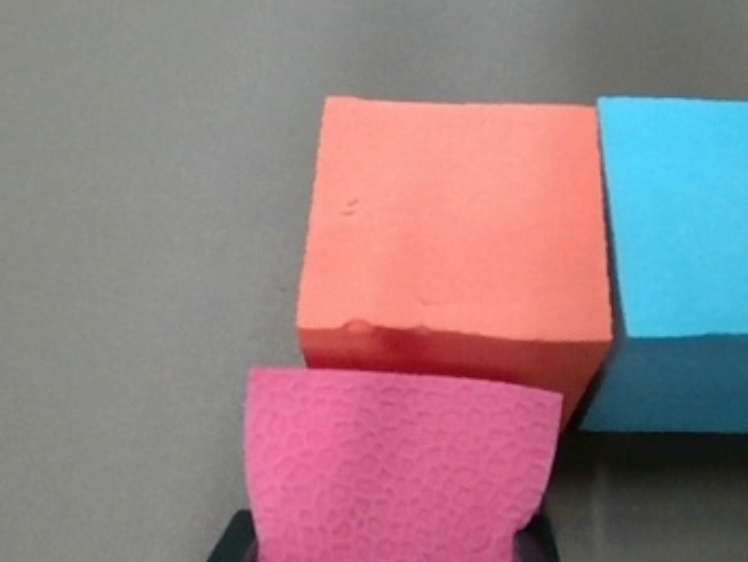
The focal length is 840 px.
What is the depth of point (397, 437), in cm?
14.7
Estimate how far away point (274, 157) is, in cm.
25.5
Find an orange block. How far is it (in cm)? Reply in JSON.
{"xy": [458, 252], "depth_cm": 17.0}
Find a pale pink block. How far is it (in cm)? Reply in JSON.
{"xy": [395, 484], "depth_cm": 14.4}
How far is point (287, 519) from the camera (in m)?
0.14
